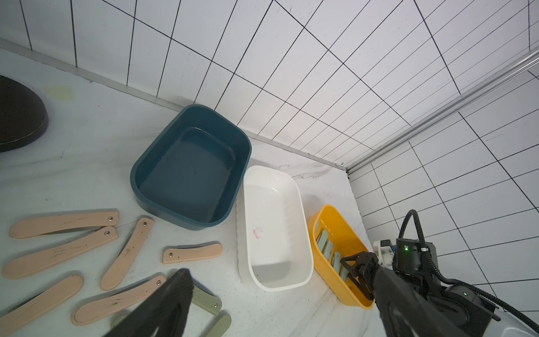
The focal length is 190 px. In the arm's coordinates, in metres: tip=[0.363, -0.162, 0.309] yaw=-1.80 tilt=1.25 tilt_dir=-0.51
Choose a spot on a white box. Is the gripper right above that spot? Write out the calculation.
White box: pixel (274, 175)
Going straight down, the gripper lands at: (153, 313)
Error right in the image ≈ 0.166 m
Error up in the image ≈ 0.273 m
Image right, in the arm's axes = (cos(yaw), sin(yaw)) = (cos(-1.80), sin(-1.80)) = (-0.227, -0.974)
Image up, in the arm's axes = (-sin(yaw), cos(yaw)) = (0.974, -0.227)
Move = error right * image right + error up * image up = 0.166 * (-0.227, -0.974) + 0.273 * (0.974, -0.227) = (0.228, -0.224) m
Goal = tip + move = (0.363, -0.162) + (0.228, -0.224) = (0.591, -0.386) m
Distance to move = sqrt(0.228^2 + (-0.224)^2) = 0.320 m
Lined up (within 0.02 m)? 0.320 >= 0.02, so no
